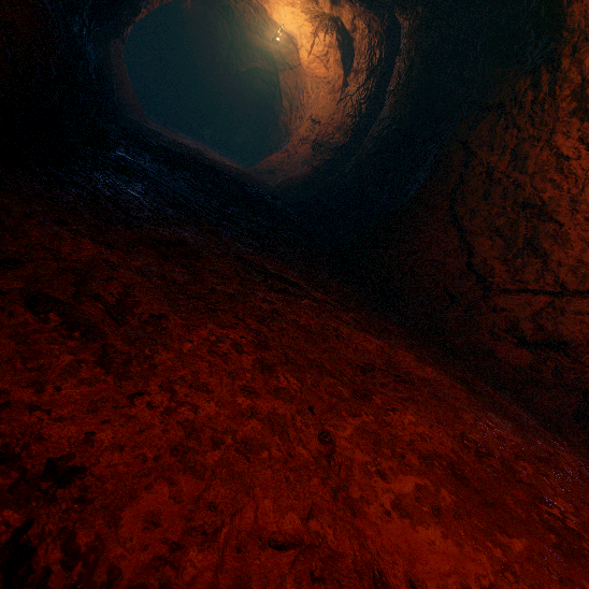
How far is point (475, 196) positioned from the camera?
4.39 metres

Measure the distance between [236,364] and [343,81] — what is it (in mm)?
9953

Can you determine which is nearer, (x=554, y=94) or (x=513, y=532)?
(x=513, y=532)

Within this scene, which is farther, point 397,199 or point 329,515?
point 397,199

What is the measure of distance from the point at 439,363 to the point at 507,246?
6.48 ft

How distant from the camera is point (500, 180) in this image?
4231 mm

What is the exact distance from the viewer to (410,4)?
6191mm

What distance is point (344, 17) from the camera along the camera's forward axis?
832 centimetres

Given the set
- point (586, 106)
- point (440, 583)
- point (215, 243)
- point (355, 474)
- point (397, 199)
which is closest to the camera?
point (440, 583)

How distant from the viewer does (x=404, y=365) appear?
254 cm

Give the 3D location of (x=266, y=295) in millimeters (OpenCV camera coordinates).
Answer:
(-193, -2, 2360)

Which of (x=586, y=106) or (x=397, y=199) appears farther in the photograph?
(x=397, y=199)

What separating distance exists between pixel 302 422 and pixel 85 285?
1108mm

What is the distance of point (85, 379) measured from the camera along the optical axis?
112 cm

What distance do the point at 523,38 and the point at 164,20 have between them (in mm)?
13161

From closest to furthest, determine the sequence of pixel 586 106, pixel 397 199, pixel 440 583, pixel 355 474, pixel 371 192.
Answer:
pixel 440 583
pixel 355 474
pixel 586 106
pixel 397 199
pixel 371 192

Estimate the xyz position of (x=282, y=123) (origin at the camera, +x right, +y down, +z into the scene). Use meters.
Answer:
(-0.48, -6.76, 13.17)

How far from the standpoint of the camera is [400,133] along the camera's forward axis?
6267 millimetres

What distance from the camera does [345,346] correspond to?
2.35 m

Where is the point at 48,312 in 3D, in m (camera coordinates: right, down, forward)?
(-0.89, 0.06, 1.27)

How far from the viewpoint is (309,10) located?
29.5 feet

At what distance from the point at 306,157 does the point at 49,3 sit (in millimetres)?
7351

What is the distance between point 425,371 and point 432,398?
450mm
